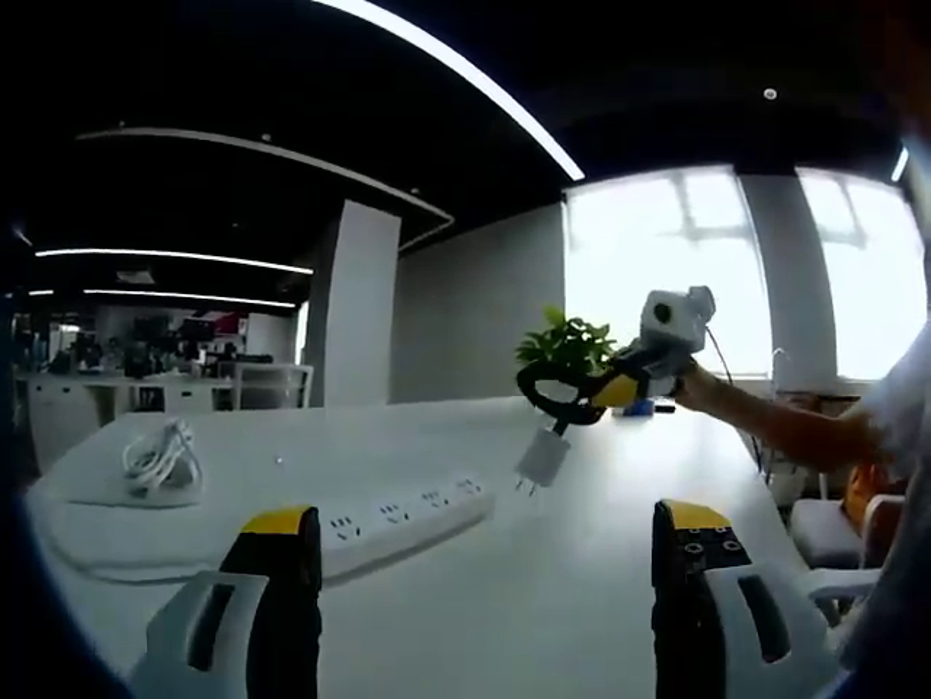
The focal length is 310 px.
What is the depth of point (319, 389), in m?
2.60
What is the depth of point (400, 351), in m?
3.86
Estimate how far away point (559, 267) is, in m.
2.56
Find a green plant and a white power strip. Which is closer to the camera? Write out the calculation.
Green plant: at (573, 342), depth ≈ 101.3 cm
White power strip: at (386, 530), depth ≈ 19.8 cm
Compare the depths: 19.8 < 101.3
Closer: white power strip
